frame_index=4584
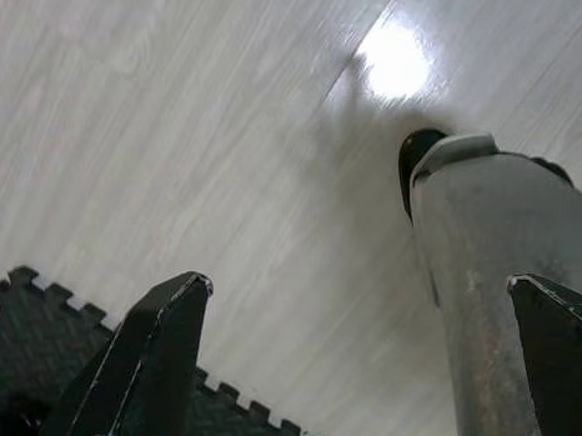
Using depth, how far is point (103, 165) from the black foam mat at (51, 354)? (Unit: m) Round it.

0.28 metres

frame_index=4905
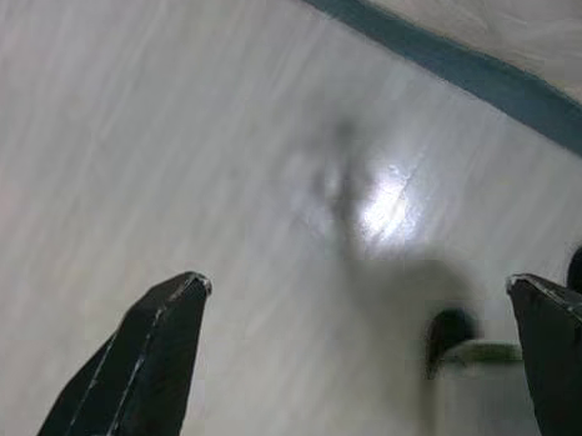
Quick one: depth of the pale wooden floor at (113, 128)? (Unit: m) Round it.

0.76 metres

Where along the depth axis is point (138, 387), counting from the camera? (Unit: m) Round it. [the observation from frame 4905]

0.07 metres

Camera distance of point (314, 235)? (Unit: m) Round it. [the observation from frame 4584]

0.62 metres

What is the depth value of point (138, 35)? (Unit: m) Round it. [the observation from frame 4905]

0.72 metres

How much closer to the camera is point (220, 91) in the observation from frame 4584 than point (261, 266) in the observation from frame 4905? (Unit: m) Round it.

0.10 metres

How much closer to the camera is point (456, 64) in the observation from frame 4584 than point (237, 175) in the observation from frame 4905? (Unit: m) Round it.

0.16 metres

